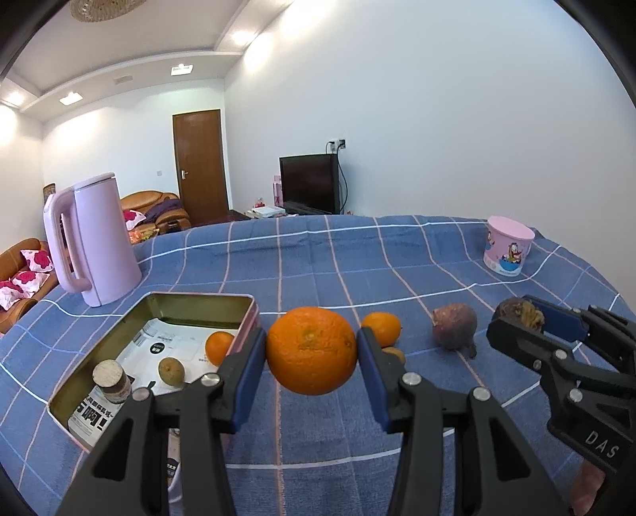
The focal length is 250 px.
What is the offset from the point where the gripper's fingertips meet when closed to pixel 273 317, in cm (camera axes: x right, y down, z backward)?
(-4.4, 1.9, -14.6)

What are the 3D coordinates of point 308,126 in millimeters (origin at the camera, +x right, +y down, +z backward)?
(-25, -1252, -1822)

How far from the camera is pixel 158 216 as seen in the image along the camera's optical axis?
2.829m

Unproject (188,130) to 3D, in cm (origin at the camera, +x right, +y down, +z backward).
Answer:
(-209.7, -241.2, -324.8)

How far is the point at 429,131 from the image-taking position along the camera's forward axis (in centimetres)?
101.6

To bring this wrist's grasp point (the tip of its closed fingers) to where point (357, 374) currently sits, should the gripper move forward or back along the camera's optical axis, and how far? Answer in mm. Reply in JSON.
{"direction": "forward", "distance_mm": 65}

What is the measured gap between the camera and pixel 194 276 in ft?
1.240

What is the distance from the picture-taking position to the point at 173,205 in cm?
301.9

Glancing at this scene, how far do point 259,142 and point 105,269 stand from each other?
2859 millimetres

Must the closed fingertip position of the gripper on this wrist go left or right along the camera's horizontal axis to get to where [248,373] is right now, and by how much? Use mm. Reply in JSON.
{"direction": "left", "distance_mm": 23}

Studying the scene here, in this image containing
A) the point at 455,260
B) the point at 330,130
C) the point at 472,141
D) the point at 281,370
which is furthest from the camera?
the point at 330,130

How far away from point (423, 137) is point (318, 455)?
1.387 metres

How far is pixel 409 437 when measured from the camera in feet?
0.169

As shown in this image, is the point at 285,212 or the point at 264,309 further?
the point at 285,212

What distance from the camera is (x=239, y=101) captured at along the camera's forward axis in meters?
2.869

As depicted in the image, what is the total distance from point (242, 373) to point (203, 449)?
0.037 m

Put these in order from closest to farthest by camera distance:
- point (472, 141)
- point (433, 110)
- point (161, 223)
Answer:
1. point (472, 141)
2. point (433, 110)
3. point (161, 223)

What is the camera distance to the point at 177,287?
349 millimetres

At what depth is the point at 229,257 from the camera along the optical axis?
40.2cm

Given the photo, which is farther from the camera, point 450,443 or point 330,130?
point 330,130

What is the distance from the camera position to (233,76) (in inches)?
111.81

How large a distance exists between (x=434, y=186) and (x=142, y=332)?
52.64 inches

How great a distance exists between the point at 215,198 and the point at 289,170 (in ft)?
8.505

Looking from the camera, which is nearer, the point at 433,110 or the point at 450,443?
the point at 450,443

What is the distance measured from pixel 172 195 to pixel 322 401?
401.6cm

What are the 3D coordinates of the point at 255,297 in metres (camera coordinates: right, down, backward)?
(-0.074, 0.035, -0.318)

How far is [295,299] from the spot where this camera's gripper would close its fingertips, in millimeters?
180
